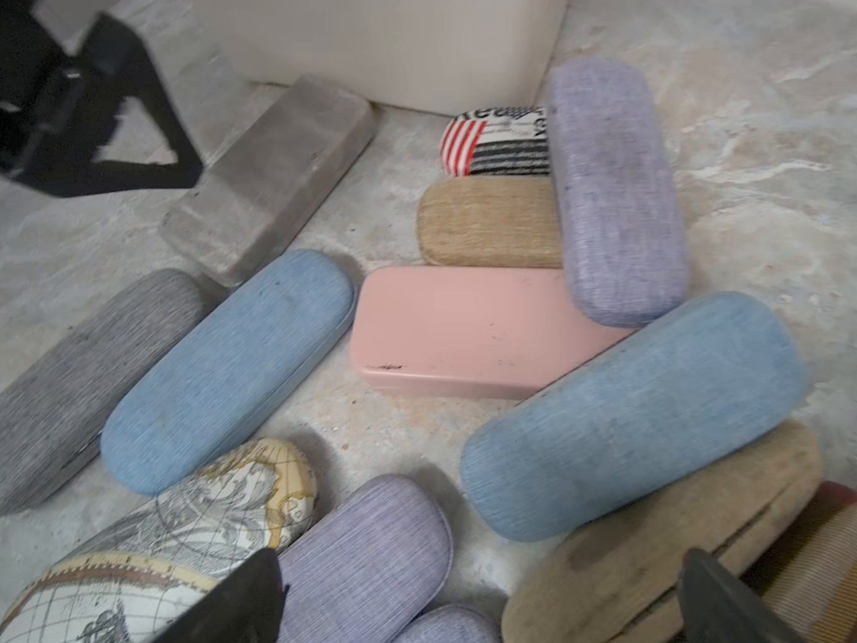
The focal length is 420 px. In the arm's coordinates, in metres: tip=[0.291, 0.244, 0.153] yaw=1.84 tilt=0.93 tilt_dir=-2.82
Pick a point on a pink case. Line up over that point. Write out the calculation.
Pink case: pixel (457, 330)
Going straight down, the gripper lands at: (496, 560)
Offset right in the picture ≈ -0.020 m
Offset up in the picture ≈ 0.109 m
Picture right, in the arm's axes = (cos(yaw), sin(yaw)) = (cos(1.84), sin(1.84)) = (-0.266, 0.964)
Picture up, in the arm's axes = (-sin(yaw), cos(yaw)) = (-0.964, -0.266)
Move = offset right × picture right + offset up × picture up = -0.020 × (-0.266, 0.964) + 0.109 × (-0.964, -0.266) = (-0.100, -0.048) m
New position = tip + move = (0.291, 0.244) + (-0.100, -0.048) = (0.191, 0.196) m
Distance to move = √((-0.100)² + (-0.048)²) = 0.111 m
Lined up already (within 0.02 m)? 0.111 ≥ 0.02, so no
